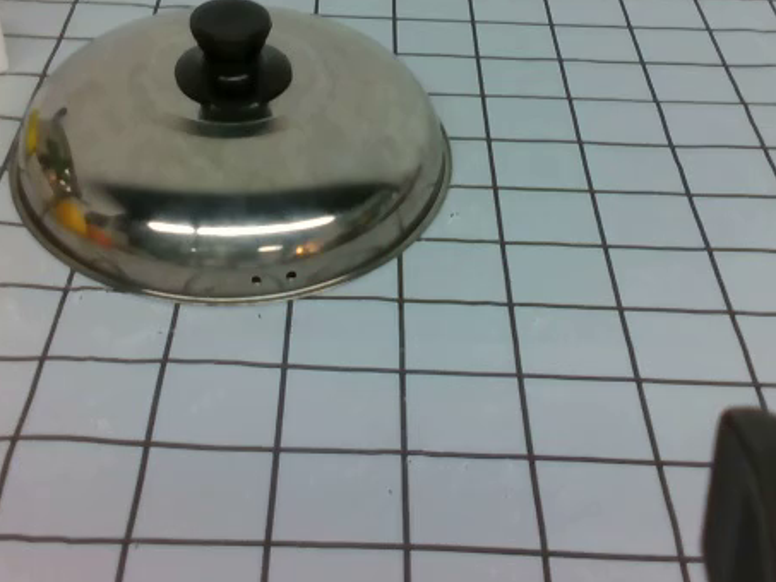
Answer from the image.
how wide the lid at (228, 166) is?
0.137 meters
Need the lid at (228, 166)'s length.
0.204 meters
